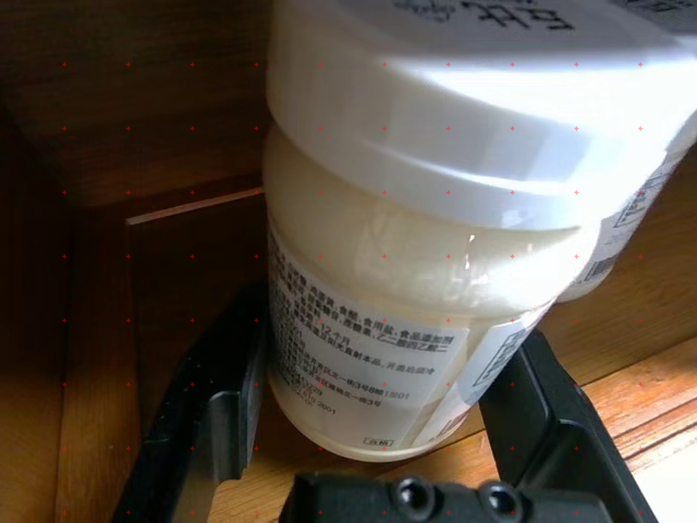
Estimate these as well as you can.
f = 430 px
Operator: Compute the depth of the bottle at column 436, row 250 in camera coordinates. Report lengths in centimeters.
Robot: 5.5 centimeters.
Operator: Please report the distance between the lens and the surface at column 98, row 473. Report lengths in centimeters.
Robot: Roughly 10.8 centimeters from the viewpoint.
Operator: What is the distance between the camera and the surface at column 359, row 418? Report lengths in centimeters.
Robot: Roughly 8.1 centimeters from the viewpoint.
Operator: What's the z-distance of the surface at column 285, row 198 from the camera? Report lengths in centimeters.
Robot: Depth: 6.1 centimeters.
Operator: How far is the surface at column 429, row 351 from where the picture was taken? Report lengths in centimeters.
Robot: 6.5 centimeters, roughly.
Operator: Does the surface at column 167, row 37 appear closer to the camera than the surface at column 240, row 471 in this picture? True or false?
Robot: False
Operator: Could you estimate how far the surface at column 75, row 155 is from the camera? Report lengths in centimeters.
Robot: It's 15.8 centimeters away.
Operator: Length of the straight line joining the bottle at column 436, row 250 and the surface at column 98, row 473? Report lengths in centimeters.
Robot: Around 10.7 centimeters.
